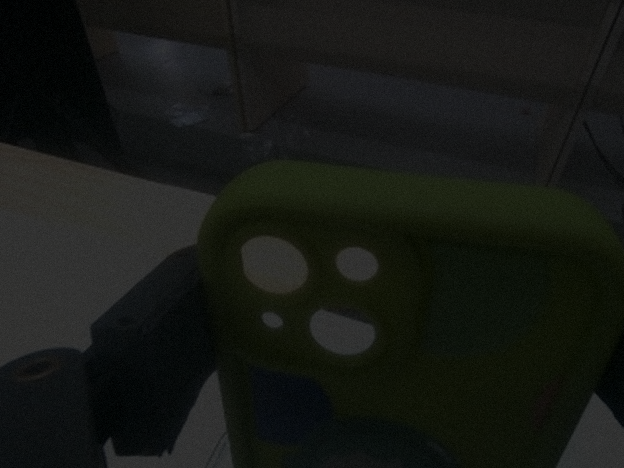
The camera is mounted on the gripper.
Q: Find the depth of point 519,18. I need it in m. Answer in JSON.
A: {"result_m": 1.18}
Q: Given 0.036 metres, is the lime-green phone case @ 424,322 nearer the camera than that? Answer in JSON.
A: {"result": false}
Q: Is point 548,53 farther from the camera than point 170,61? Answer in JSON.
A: {"result": false}
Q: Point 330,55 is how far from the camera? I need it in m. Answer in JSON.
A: {"result_m": 1.49}
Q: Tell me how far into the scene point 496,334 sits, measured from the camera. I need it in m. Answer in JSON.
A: {"result_m": 0.07}
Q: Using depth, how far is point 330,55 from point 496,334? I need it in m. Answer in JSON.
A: {"result_m": 1.55}
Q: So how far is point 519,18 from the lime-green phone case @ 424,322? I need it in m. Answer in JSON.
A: {"result_m": 1.41}
